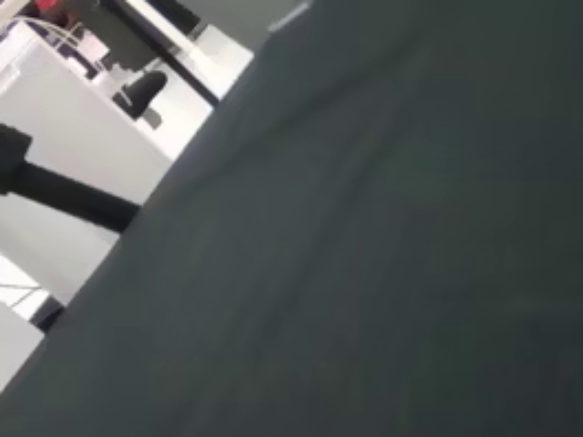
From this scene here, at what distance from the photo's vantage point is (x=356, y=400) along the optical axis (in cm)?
35.8

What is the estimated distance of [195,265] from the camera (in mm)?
580

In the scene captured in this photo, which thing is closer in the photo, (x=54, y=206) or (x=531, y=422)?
(x=531, y=422)

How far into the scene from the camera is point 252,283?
0.501 m

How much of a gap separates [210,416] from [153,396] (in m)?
0.064

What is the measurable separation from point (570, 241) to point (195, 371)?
0.186 metres

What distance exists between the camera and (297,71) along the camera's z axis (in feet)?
2.311

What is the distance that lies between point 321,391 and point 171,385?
4.65 inches

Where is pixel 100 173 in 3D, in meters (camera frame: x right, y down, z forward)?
(-0.361, -0.087, 2.629)

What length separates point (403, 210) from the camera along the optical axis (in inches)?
17.10

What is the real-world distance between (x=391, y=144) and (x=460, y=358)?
6.89 inches

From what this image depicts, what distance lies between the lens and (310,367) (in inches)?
15.77

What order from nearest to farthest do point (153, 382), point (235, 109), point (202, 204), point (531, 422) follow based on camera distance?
point (531, 422)
point (153, 382)
point (202, 204)
point (235, 109)

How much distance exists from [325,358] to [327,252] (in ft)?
0.233

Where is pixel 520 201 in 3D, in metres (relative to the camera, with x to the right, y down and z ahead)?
(0.063, -0.005, 0.368)

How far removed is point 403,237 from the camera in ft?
1.373

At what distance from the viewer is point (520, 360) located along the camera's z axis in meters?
0.305

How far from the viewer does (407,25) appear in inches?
23.59

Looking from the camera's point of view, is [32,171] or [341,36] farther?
[32,171]

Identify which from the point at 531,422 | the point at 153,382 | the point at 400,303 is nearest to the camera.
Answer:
the point at 531,422

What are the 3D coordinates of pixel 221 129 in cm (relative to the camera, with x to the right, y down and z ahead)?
(-3.8, -4.9, 74.4)

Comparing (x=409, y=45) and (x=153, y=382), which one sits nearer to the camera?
(x=153, y=382)

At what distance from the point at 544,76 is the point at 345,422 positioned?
0.138 meters
